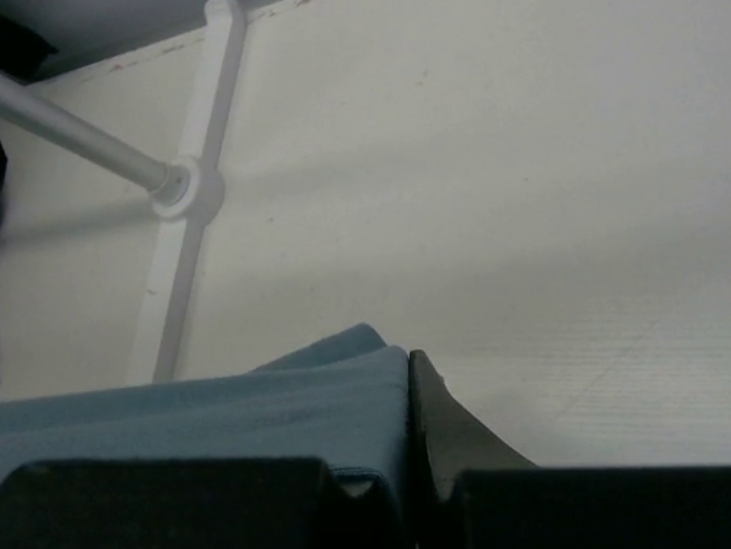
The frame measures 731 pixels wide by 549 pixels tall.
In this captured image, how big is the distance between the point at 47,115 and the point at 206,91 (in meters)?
0.15

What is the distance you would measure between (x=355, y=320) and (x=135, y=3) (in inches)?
16.91

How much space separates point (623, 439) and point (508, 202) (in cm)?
16.4

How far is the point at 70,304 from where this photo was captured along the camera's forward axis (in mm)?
546

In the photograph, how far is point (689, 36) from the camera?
34.6 cm

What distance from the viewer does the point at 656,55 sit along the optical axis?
0.35 m

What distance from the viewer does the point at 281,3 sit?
52.9cm

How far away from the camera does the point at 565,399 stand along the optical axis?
12.72 inches

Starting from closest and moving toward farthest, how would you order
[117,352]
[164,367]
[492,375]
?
[492,375] → [164,367] → [117,352]

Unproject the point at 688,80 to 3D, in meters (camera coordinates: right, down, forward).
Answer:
(0.202, -0.122, 0.340)

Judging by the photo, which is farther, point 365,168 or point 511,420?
point 365,168

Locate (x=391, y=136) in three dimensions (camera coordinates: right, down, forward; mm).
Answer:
(20, -104, 431)

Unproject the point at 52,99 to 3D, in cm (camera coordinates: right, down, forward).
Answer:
(-34.2, -19.2, 65.4)

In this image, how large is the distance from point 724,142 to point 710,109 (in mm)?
24

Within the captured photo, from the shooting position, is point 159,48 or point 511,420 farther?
point 159,48

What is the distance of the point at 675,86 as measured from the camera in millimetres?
342

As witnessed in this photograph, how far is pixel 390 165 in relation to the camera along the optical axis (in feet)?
1.39

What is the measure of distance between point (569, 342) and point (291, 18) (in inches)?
14.88

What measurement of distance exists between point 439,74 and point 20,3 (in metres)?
0.46

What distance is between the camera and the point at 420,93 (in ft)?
1.41

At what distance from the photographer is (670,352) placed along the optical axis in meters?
0.30

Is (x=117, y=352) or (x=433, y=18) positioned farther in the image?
(x=117, y=352)

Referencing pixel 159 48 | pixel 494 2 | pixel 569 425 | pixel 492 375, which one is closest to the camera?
pixel 569 425
